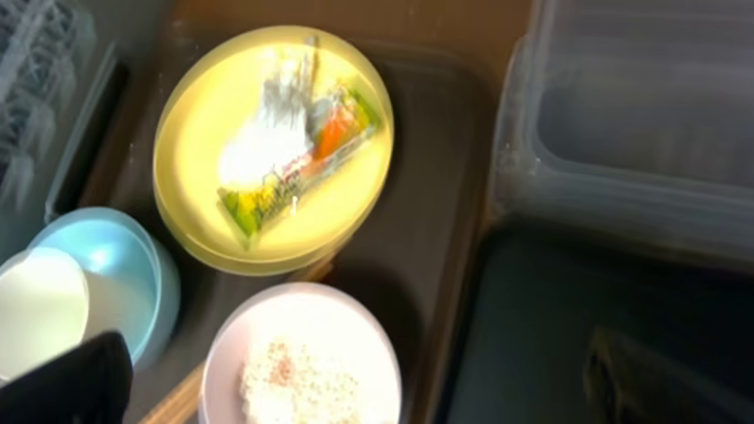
Does aligning the hand with the white bowl at [298, 309] involve moving right? Write 1 for yes and 0 for no. 0
Is the light-blue bowl at [98, 235] left or right of the robot hand? left
What's the depth of the light-blue bowl at [98, 235] in this frame? Give it in cm. Just the number. 33.5
